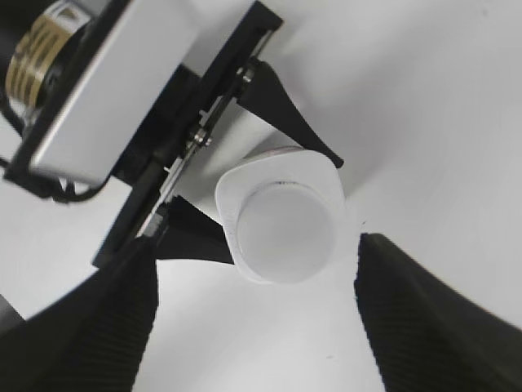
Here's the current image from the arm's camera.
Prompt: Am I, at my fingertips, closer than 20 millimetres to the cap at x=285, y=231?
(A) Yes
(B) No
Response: (B)

